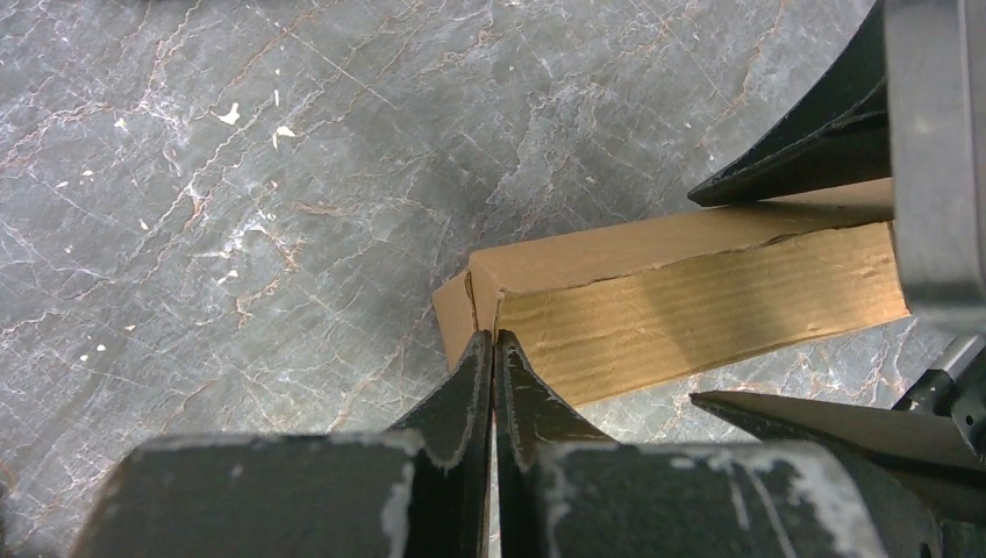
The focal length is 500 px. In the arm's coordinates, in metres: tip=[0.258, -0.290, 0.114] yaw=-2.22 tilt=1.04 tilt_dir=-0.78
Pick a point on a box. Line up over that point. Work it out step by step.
Box: pixel (638, 302)
Where the gripper would land: (451, 348)
Gap right in the image ~ 0.052 m
Gap up in the image ~ 0.014 m
Image right, in the arm's axes = (cos(yaw), sin(yaw)) = (cos(-2.22), sin(-2.22)) = (-0.605, -0.797)
Image up, in the arm's axes = (-sin(yaw), cos(yaw)) = (0.797, -0.605)
Move = gap right * image right + gap up * image up = 0.052 * (-0.605, -0.797) + 0.014 * (0.797, -0.605) = (-0.020, -0.050) m
New position = tip + move = (0.258, -0.290) + (-0.020, -0.050) = (0.238, -0.340) m
Distance to move = sqrt((-0.020)**2 + (-0.050)**2) = 0.054 m
Lined up already (within 0.02 m)? 0.054 >= 0.02, so no
